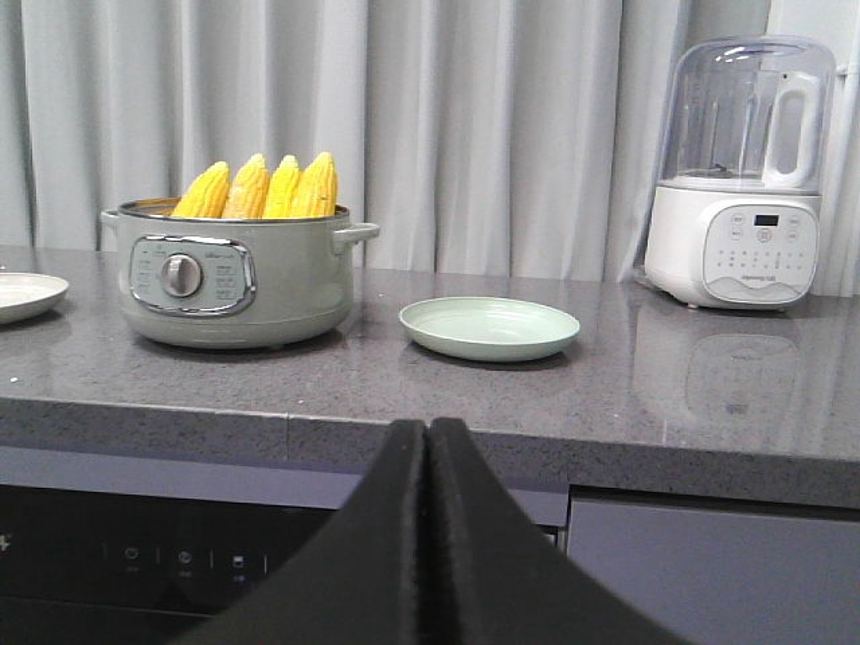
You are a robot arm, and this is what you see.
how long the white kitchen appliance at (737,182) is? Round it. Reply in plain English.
Lengthwise, the white kitchen appliance at (737,182) comes in at around 14 inches.

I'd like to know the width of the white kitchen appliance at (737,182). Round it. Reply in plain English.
The breadth of the white kitchen appliance at (737,182) is about 9 inches.

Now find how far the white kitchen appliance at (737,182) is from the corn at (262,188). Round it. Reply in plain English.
A straight line from the corn at (262,188) to the white kitchen appliance at (737,182) would be 24 inches long.

